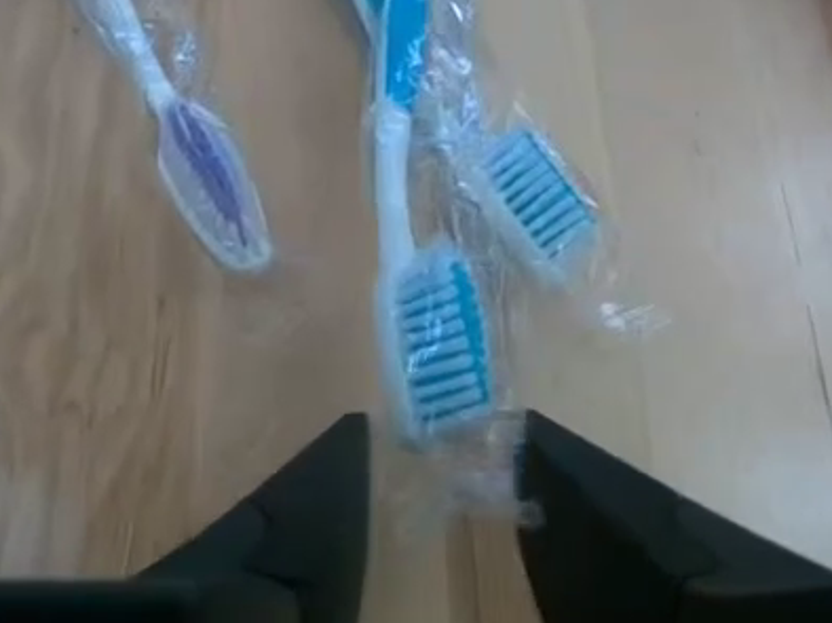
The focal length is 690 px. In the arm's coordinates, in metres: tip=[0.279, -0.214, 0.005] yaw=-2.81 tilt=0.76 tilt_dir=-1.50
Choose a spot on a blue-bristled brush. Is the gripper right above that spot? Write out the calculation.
Blue-bristled brush: at (438, 345)
Going straight down, the gripper lands at: (445, 438)
Error right in the image ≈ -0.005 m
Error up in the image ≈ 0.011 m
Image right, in the arm's axes = (cos(yaw), sin(yaw)) = (cos(-2.81), sin(-2.81)) = (-0.946, -0.326)
Image up, in the arm's axes = (-sin(yaw), cos(yaw)) = (0.326, -0.946)
Move = error right × image right + error up × image up = -0.005 × (-0.946, -0.326) + 0.011 × (0.326, -0.946) = (0.008, -0.009) m
New position = tip + move = (0.279, -0.214) + (0.008, -0.009) = (0.287, -0.223) m
Distance to move = √(0.008² + (-0.009)²) = 0.012 m
Lined up (within 0.02 m)? 0.012 < 0.02, so yes
